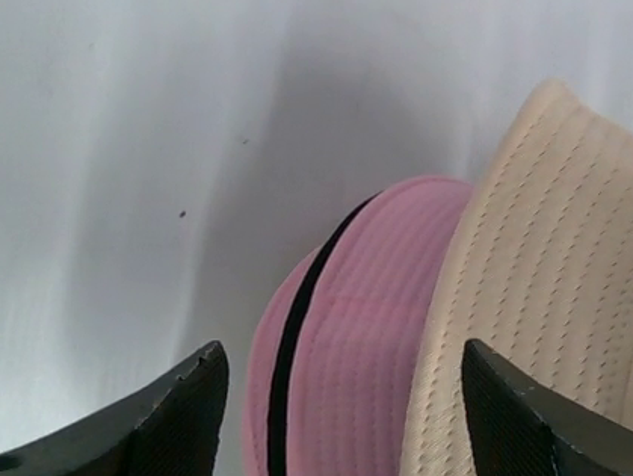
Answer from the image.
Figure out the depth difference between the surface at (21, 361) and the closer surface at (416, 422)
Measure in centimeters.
5.9 cm
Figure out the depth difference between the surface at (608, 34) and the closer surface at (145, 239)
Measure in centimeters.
21.3 cm
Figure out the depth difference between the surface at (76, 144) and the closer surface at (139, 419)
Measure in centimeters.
12.9 cm
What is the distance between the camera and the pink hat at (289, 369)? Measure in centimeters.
20.7 cm
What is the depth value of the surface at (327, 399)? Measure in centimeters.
19.9 cm
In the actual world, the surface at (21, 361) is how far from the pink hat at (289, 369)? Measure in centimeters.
9.8 cm
